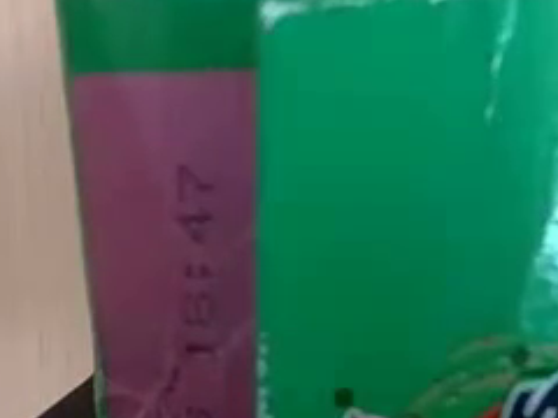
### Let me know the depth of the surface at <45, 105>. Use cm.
About 17.2 cm

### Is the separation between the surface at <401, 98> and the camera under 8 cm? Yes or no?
Yes

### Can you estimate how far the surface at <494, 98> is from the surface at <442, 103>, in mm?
About 3 mm

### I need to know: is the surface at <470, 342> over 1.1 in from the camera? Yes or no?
Yes

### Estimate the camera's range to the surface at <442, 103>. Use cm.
About 5.1 cm

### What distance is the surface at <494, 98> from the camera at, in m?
About 0.051 m

